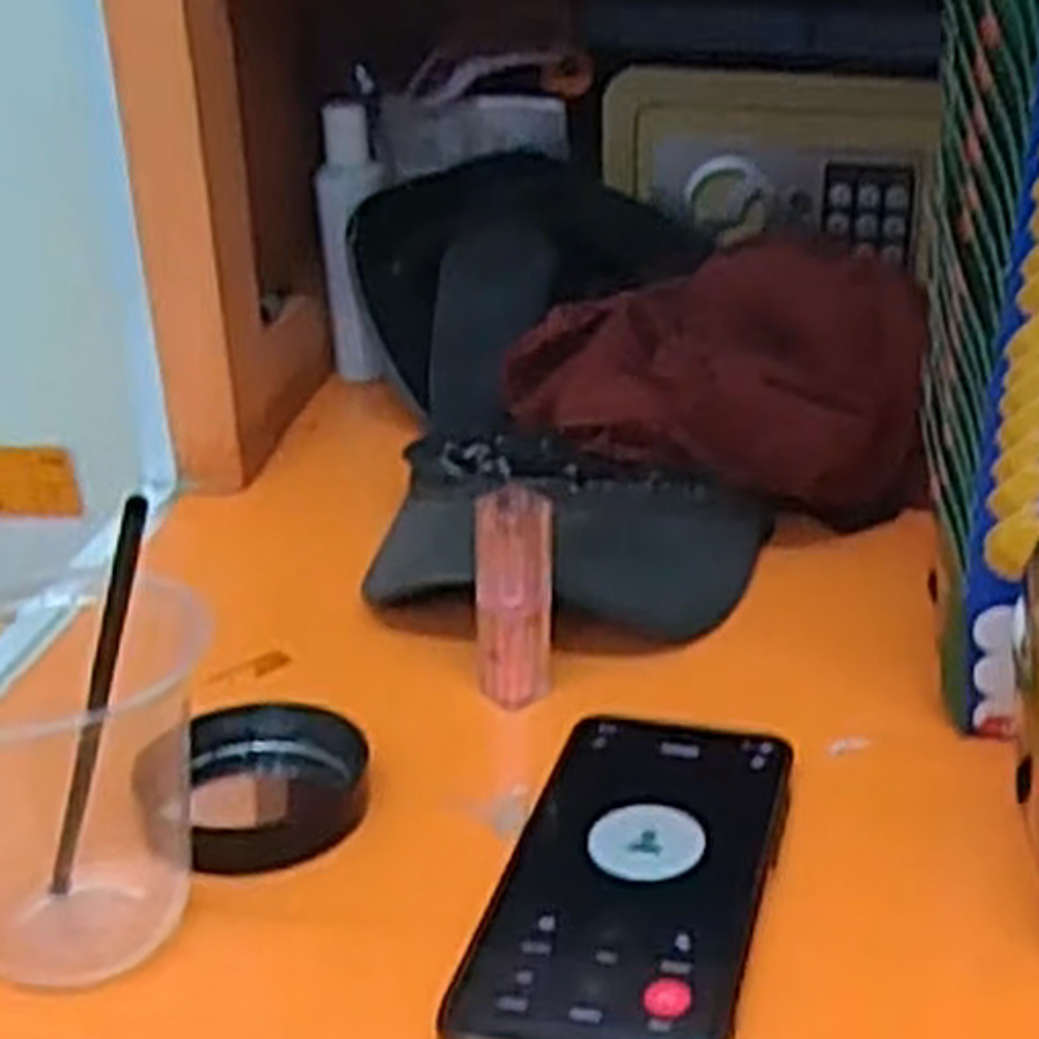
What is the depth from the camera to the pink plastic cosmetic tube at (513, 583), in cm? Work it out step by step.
Edge pixels: (514, 484), (511, 710)
Actual size across the view ≈ 8.4 cm
Size in pixels = √((514 − 511)² + (710 − 484)²) = 226 px
Focal length ≈ 1510 px
Depth = focal length × actual size ÷ size in pixels = 1510 × 8.4 ÷ 226 = 56.1 cm
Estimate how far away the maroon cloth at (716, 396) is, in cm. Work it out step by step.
Edge pixels: (507, 356), (927, 497)
Actual size across the view ≈ 20.6 cm
Size in pixels = √((927 − 507)² + (497 − 356)²) = 443 px
Depth = focal length × actual size ÷ size in pixels = 1510 × 20.6 ÷ 443 = 70.2 cm
